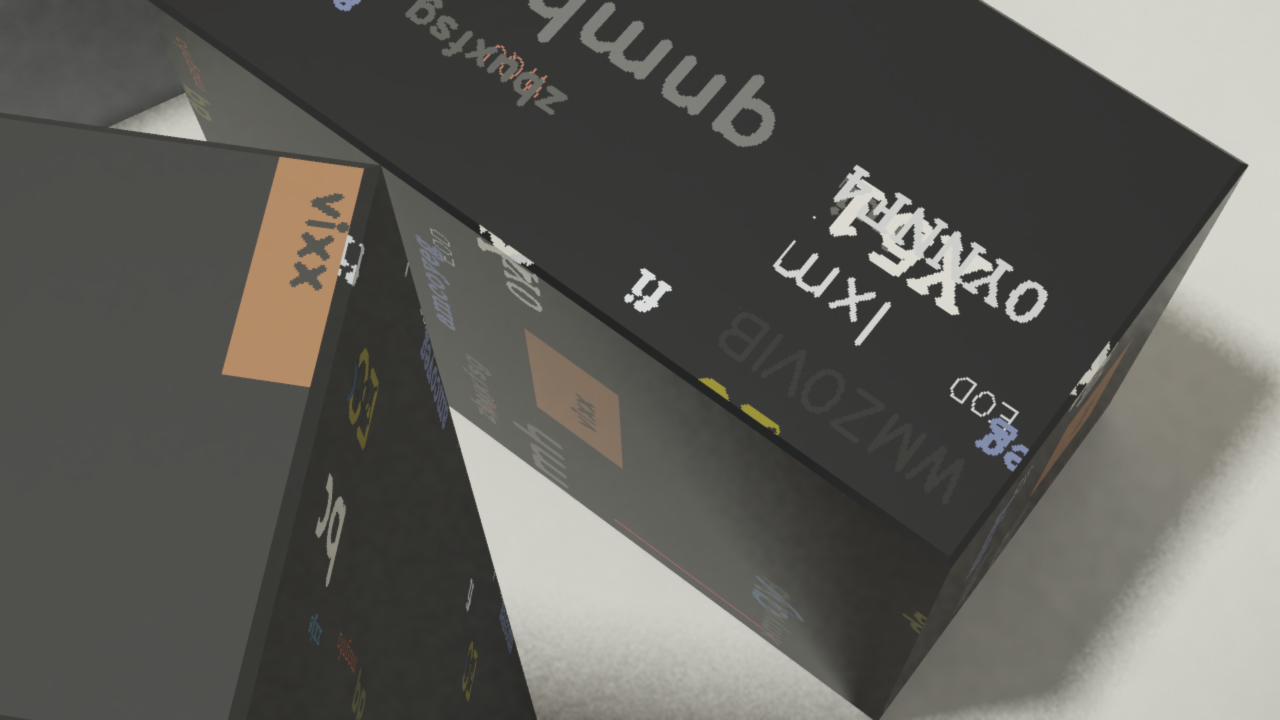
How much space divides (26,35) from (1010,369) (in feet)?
0.532

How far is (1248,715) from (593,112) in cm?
13.5

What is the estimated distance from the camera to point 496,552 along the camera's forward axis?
29.0 centimetres

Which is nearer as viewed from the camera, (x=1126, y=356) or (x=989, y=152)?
(x=989, y=152)

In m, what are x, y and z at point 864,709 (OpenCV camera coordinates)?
(0.033, 0.051, 0.277)

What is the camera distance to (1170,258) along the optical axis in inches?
8.68

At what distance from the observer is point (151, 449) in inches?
4.40

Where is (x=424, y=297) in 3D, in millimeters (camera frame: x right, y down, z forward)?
(-29, -8, 260)

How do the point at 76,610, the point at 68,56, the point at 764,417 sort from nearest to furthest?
the point at 76,610 < the point at 764,417 < the point at 68,56

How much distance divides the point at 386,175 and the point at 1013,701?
0.403 feet

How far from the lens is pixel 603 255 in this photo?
221 mm

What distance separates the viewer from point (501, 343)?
253 mm

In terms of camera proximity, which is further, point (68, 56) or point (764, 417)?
point (68, 56)

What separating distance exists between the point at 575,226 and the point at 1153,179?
6.8cm

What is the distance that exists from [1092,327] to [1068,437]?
0.123 ft

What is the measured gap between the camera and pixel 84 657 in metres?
0.107

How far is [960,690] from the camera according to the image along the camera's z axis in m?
0.281

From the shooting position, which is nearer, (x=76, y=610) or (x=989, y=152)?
(x=76, y=610)

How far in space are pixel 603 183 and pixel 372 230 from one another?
107 millimetres

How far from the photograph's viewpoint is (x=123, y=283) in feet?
0.380

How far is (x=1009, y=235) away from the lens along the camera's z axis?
0.222 m

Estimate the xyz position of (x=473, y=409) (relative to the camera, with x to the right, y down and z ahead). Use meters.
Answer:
(-0.025, 0.008, 0.290)

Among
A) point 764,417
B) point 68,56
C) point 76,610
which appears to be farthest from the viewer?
point 68,56
